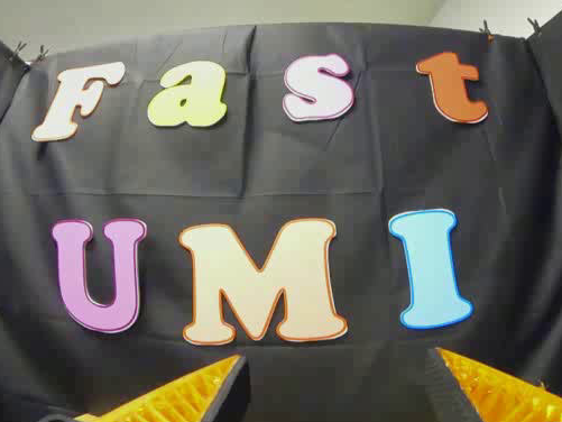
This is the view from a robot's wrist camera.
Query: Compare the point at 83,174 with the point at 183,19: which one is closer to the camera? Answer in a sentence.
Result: It looks like the point at 83,174 is nearer.
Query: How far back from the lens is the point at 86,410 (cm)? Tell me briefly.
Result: Close to 70.3cm.
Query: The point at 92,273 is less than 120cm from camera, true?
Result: Yes.
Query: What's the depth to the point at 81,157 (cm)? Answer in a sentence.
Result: I'd say 78.7cm.
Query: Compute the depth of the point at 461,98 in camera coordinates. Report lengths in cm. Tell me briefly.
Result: Maybe 79.7cm.
